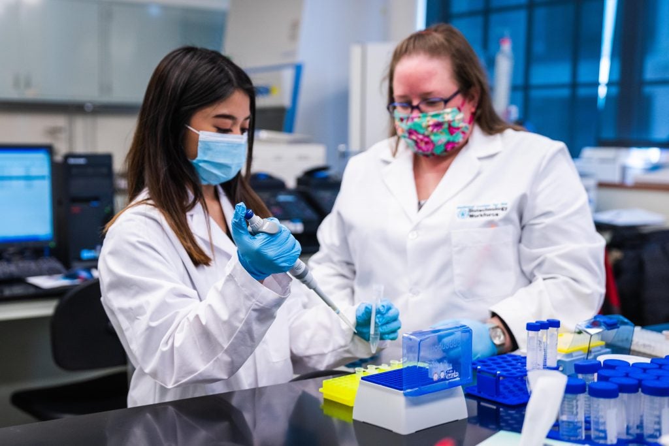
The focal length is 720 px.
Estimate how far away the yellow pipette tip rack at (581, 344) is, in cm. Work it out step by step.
Opposite edges: (557, 343), (604, 343)
True size ~ 7.7 cm
Apparent size = 604 - 557 = 47 px
Distance = focal length * true size / apparent size = 720 * 7.7 / 47 = 118.0 cm
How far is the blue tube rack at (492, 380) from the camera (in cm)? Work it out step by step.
Opposite edges: (464, 390), (528, 390)
True size ~ 9.7 cm
Apparent size = 528 - 464 = 64 px
Distance = focal length * true size / apparent size = 720 * 9.7 / 64 = 109.1 cm
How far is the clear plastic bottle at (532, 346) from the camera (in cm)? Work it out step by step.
Opposite edges: (533, 321), (533, 370)
True size ~ 7.2 cm
Apparent size = 370 - 321 = 49 px
Distance = focal length * true size / apparent size = 720 * 7.2 / 49 = 105.8 cm
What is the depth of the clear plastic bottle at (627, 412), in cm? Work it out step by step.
Opposite edges: (623, 376), (633, 439)
True size ~ 7.8 cm
Apparent size = sqrt((633 - 623)**2 + (439 - 376)**2) = 64 px
Distance = focal length * true size / apparent size = 720 * 7.8 / 64 = 87.8 cm
